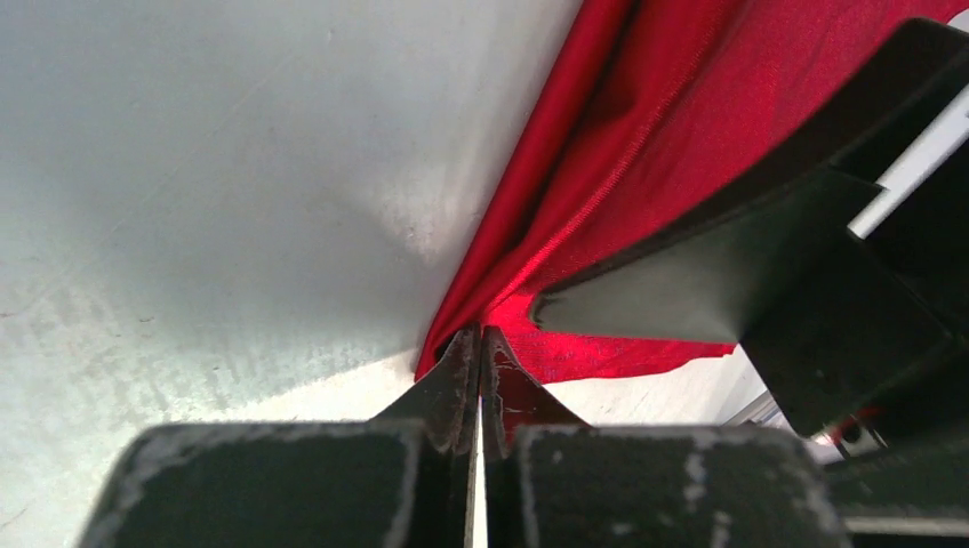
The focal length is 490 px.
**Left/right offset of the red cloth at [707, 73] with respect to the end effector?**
Looks like 74 mm to the right.

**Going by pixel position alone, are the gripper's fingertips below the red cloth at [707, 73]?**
Yes.

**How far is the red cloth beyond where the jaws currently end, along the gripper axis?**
Close to 71 mm.

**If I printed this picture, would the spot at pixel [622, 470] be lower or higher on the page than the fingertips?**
In the picture, the spot at pixel [622, 470] appears lower than the fingertips.

